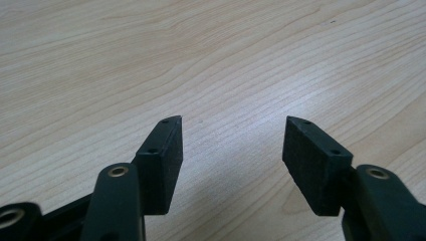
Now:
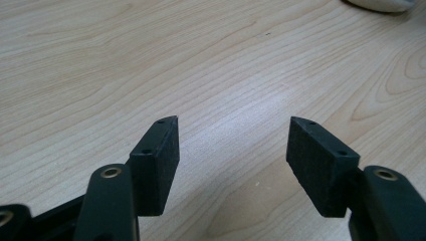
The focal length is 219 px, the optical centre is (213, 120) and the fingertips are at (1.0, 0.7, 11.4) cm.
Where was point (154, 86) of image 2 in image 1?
[221, 69]
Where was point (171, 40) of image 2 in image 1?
[235, 25]
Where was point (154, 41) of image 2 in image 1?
[218, 26]
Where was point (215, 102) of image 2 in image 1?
[283, 87]
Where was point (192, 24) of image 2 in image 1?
[254, 10]
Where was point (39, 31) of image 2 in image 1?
[112, 15]
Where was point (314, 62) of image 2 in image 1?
[385, 51]
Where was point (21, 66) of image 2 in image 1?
[98, 47]
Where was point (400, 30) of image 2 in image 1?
out of view
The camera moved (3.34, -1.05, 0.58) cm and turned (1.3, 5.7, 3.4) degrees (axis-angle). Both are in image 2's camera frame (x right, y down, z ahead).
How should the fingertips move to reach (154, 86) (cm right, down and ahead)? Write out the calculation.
Match in image 1: (221, 69)
Lens distortion: small
Without the rotation = (221, 69) rotated by (-1.3, -5.7, -3.4) degrees = (196, 74)
Shift in x = 196 - 154 = 42 px
Pixels from centre = 196 - 213 = -17 px
Depth = (focal length * move right - pixels from centre * move ahead) / shift = (219 * 3.34 - (-17) * 0.58) / 42 = (731.46 - (-9.86)) / 42 = 741.32 / 42 = 17.7 cm
Right of the camera = (x - centre x) * depth / focal length = (154 - 213) * 17.7 / 219 = -4.8 cm
Down from the camera = (y - centre y) * depth / focal length = (86 - 120) * 17.7 / 219 = -2.7 cm
From the fingertips = (right, down, depth) - fingertips = (-4.8, -2.7, 17.7) - (1.0, 0.7, 11.4) = (-5.8, -3.4, 6.3) cm
Between the fingers? no
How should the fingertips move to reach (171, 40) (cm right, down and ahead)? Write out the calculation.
Match in image 1: (235, 25)
Lens distortion: small
Without the rotation = (235, 25) rotated by (-1.3, -5.7, -3.4) degrees = (208, 31)
Shift in x = 208 - 171 = 37 px
Pixels from centre = 208 - 213 = -5 px
Depth = (focal length * move right - pixels from centre * move ahead) / shift = (219 * 3.34 - (-5) * 0.58) / 37 = (731.46 - (-2.9)) / 37 = 734.36 / 37 = 19.8 cm
Right of the camera = (x - centre x) * depth / focal length = (171 - 213) * 19.8 / 219 = -3.8 cm
Down from the camera = (y - centre y) * depth / focal length = (40 - 120) * 19.8 / 219 = -7.2 cm
From the fingertips = (right, down, depth) - fingertips = (-3.8, -7.2, 19.8) - (1.0, 0.7, 11.4) = (-4.8, -7.9, 8.4) cm
Between the fingers? no
